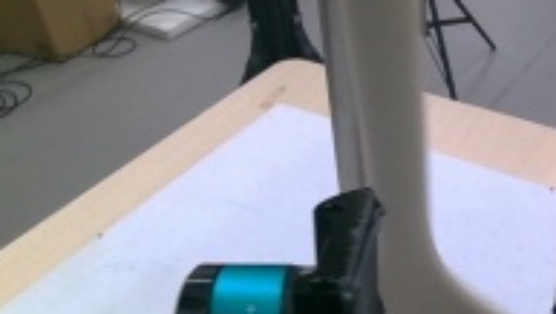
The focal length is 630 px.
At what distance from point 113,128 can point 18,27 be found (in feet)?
1.95

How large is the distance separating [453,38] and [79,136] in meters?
1.18

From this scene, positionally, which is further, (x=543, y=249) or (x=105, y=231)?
(x=105, y=231)

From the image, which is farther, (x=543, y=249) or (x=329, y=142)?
(x=329, y=142)

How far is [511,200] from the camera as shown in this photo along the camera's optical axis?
0.43 meters

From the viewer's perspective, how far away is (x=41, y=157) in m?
1.75

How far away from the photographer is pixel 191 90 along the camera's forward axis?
1950 millimetres

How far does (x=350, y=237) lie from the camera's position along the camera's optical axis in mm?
86

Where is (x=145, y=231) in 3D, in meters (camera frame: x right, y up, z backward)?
(-0.088, -0.053, -0.457)

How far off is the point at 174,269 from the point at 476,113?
0.30m

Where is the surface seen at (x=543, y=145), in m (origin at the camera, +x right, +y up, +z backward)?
(0.221, 0.011, -0.496)

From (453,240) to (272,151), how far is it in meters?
0.17

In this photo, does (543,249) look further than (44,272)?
No

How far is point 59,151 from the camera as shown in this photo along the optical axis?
177.0cm

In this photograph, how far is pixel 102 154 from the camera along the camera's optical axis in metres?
1.74

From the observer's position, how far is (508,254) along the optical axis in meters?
0.39

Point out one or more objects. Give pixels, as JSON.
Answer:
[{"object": "spoon", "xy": [404, 301]}]

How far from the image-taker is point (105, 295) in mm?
412
